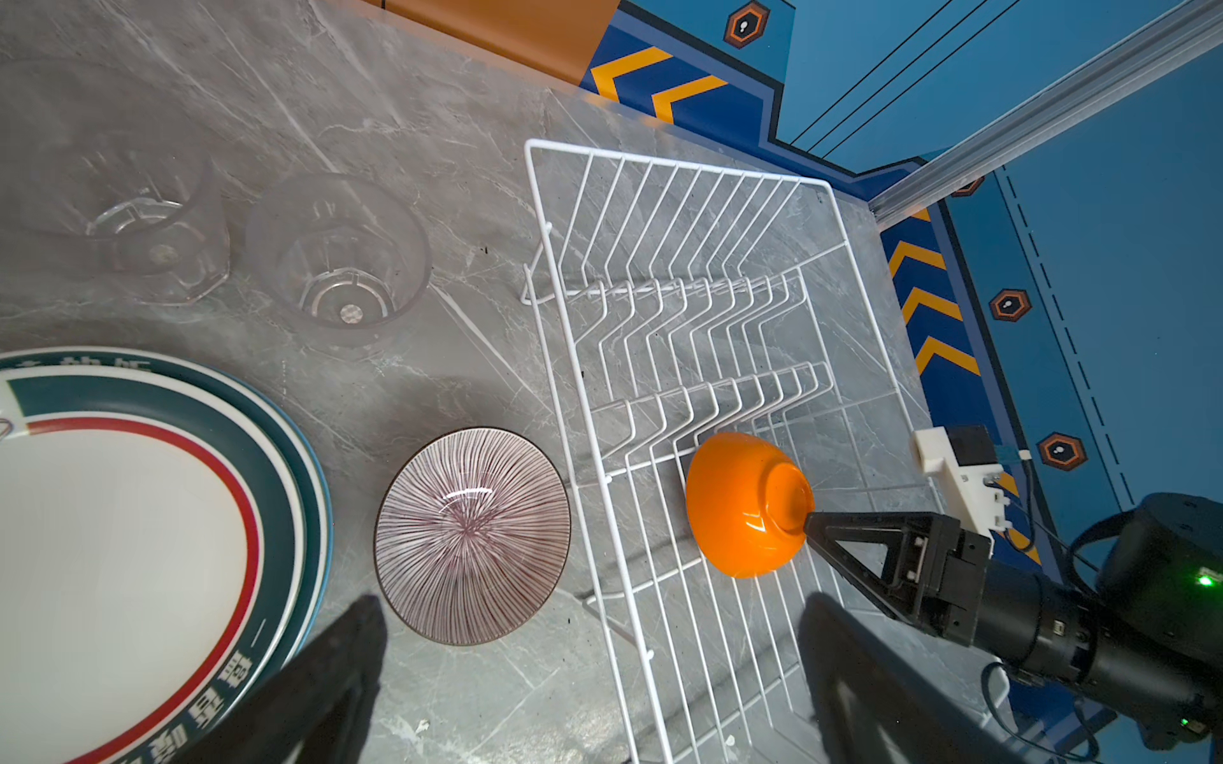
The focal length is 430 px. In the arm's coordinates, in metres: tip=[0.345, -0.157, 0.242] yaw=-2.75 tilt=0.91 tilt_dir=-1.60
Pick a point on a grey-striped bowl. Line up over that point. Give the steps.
Grey-striped bowl: at (471, 535)
Spot straight below the gripper: (433, 568)
Offset right in the image ≈ 0.024 m
Offset up in the image ≈ 0.018 m
Image right, in the arm's axes = (cos(yaw), sin(yaw)) = (cos(-2.75), sin(-2.75)) = (-0.924, -0.382)
Image up, in the arm's axes = (-sin(yaw), cos(yaw)) = (0.382, -0.924)
Move = offset right * image right + offset up * image up = 0.024 * (-0.924, -0.382) + 0.018 * (0.382, -0.924) = (-0.015, -0.026) m
Target = tip + move = (0.345, -0.157) + (-0.015, -0.026) = (0.330, -0.183) m
Length of the move = sqrt((-0.015)^2 + (-0.026)^2) = 0.030 m
Already lined up (within 0.02 m)? 0.030 >= 0.02, so no
